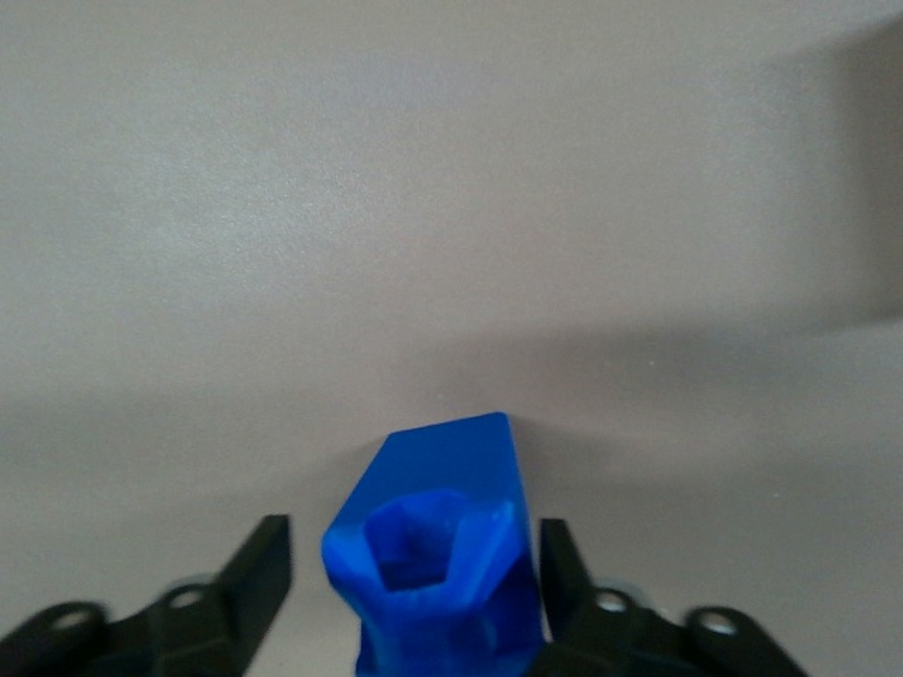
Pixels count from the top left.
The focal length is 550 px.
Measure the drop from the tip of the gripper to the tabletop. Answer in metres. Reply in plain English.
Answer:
The tool tip's height over the tabletop is 0.048 metres.
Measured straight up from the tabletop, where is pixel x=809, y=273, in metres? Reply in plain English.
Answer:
Measured up from the tabletop, pixel x=809, y=273 is at 0.000 metres.
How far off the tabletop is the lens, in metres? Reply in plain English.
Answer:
The lens's height over the tabletop is 0.194 metres.
